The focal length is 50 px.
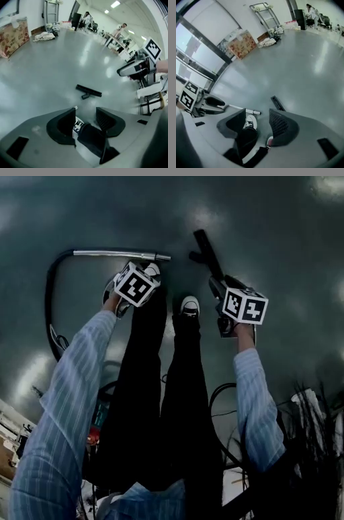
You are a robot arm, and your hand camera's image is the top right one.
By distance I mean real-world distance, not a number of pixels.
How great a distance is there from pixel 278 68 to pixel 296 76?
22.2 cm

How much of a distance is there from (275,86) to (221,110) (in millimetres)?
459

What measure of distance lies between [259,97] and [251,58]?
793 millimetres

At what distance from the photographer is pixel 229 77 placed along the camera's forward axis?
1.019 meters

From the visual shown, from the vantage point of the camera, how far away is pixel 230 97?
0.701m

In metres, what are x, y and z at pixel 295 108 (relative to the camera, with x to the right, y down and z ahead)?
(0.277, 0.193, 0.321)

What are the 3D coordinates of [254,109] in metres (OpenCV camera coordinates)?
(-0.050, 0.258, 0.465)

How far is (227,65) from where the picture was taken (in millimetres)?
1419

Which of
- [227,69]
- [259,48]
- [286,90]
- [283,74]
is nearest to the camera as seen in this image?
[286,90]

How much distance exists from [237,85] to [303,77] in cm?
85.6

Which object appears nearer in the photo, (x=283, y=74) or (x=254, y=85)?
(x=283, y=74)

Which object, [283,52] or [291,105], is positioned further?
[283,52]

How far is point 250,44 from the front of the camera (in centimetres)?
106.5

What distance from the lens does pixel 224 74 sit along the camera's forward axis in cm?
127.2

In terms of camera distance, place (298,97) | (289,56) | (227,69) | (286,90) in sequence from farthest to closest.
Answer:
(227,69) → (289,56) → (286,90) → (298,97)

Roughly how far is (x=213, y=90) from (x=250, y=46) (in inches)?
69.61

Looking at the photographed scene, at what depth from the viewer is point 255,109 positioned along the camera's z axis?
1.512 feet

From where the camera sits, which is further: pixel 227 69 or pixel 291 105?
pixel 227 69

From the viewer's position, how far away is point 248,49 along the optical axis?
1.117 meters

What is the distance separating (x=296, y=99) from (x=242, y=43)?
1419mm

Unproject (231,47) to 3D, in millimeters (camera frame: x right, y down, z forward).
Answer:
(-620, -810, 864)

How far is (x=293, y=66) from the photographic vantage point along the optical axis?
0.484 m

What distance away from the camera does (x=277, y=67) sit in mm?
572
